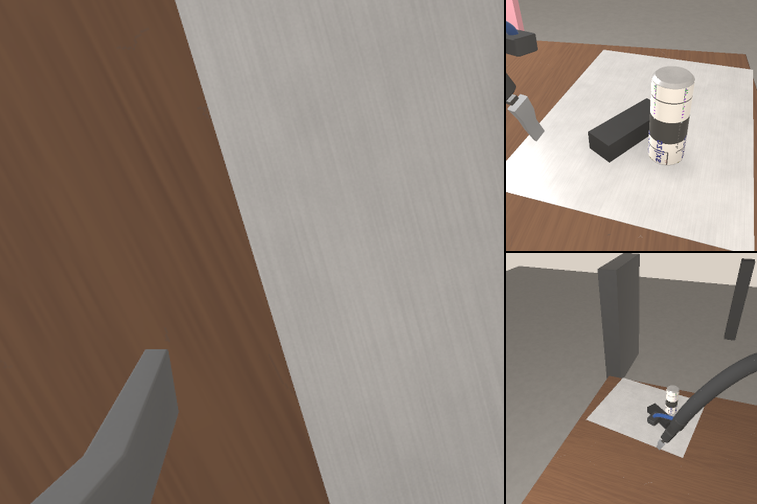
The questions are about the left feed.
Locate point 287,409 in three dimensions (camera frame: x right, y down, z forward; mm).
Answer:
(11, 51, 143)

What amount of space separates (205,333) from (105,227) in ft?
0.145

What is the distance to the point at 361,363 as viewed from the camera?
0.461 feet

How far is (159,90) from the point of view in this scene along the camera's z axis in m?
0.133

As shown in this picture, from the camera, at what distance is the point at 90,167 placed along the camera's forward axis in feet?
0.445

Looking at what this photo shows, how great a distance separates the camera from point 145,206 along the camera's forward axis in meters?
0.137

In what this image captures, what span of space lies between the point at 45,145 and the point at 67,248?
31 mm

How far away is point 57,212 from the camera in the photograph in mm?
137

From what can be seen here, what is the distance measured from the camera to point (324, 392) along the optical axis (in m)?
0.142

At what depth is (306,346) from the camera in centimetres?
14.0

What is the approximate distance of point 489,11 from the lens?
0.424ft

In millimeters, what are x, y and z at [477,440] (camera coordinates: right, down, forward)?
(75, 63, 143)

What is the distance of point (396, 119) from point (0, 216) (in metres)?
0.121

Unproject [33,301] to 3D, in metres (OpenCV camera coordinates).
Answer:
(-0.066, 0.015, 0.140)

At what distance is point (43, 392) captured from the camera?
0.468 feet

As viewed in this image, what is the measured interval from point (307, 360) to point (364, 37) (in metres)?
0.100
